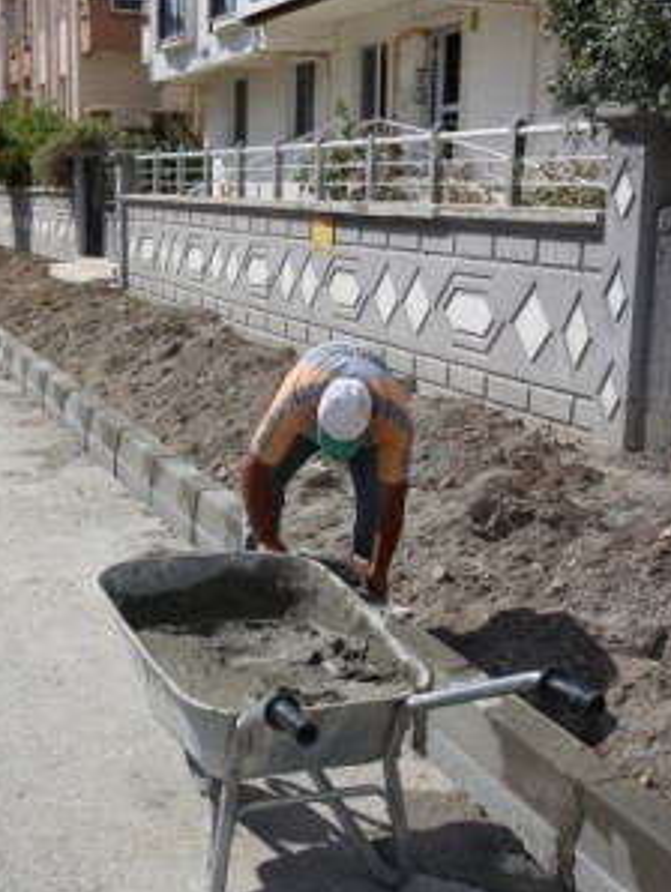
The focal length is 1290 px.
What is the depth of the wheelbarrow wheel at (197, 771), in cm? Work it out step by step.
Opposite edges: (183, 756), (213, 791)
Real size: about 14.4 cm
Apparent size = sqrt((213 - 183)^2 + (791 - 756)^2) = 46 px
Distance from the camera = focal length * real size / apparent size = 1290 * 14.4 / 46 = 403.8 cm
